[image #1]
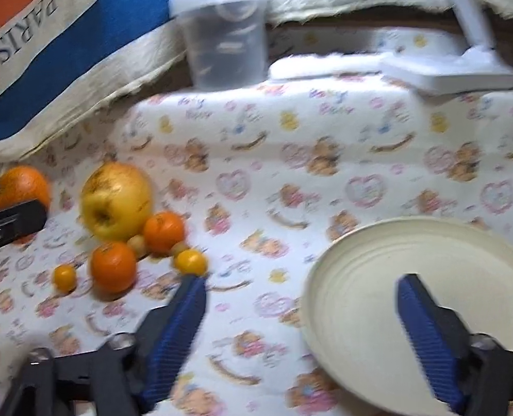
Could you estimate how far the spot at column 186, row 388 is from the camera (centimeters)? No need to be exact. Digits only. 19
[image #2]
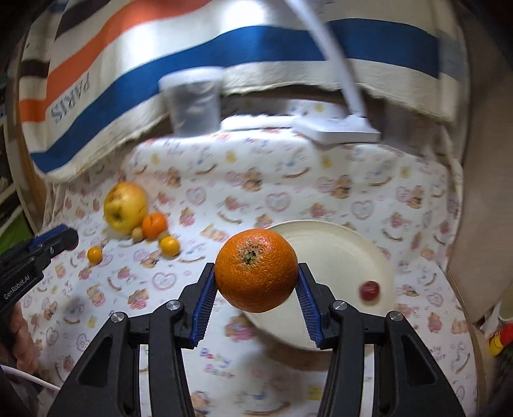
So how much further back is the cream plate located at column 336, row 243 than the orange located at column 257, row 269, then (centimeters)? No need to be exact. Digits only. 17
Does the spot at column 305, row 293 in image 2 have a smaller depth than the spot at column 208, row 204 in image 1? yes
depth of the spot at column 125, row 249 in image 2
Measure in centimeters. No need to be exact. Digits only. 27
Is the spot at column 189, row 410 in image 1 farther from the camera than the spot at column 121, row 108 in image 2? no
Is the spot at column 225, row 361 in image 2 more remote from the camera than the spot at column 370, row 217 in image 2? no
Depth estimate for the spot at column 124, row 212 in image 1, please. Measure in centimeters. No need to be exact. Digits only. 31
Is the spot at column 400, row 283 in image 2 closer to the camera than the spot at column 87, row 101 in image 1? yes
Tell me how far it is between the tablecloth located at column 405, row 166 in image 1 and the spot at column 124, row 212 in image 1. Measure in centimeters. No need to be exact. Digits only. 28
